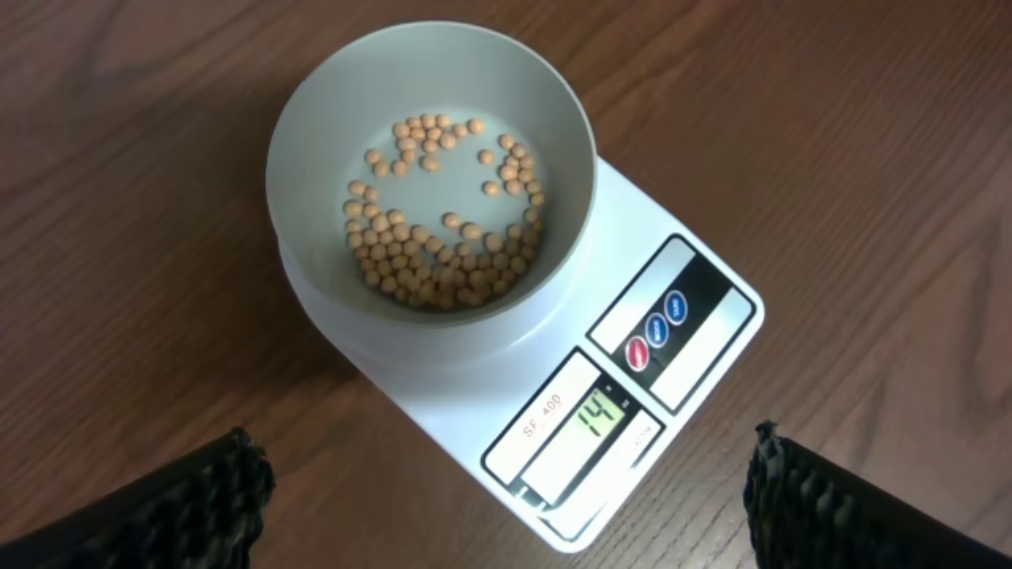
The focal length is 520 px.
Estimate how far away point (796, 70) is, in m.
0.292
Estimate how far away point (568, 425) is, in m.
0.229
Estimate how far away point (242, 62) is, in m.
0.288
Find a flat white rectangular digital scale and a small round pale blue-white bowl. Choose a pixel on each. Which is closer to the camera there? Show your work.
Flat white rectangular digital scale: at (459, 394), depth ≈ 22.8 cm
Small round pale blue-white bowl: at (317, 109), depth ≈ 20.0 cm
Depths: 20.0 < 22.8
Answer: small round pale blue-white bowl
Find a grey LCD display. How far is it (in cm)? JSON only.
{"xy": [593, 414], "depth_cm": 23.1}
